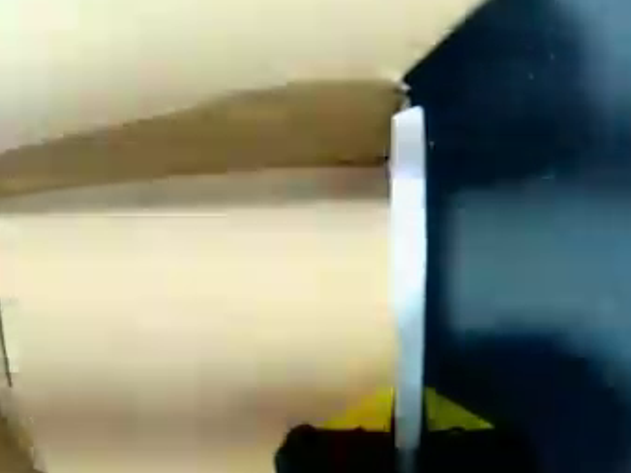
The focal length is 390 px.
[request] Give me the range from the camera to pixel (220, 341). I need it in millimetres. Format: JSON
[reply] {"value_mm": 117}
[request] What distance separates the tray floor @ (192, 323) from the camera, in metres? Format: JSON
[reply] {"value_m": 0.119}
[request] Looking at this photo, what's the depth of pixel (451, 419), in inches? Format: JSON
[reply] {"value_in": 3.0}
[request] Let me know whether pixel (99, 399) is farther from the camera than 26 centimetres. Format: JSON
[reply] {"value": false}
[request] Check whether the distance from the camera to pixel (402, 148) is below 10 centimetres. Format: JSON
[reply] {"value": true}
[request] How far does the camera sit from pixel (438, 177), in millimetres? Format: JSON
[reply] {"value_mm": 102}
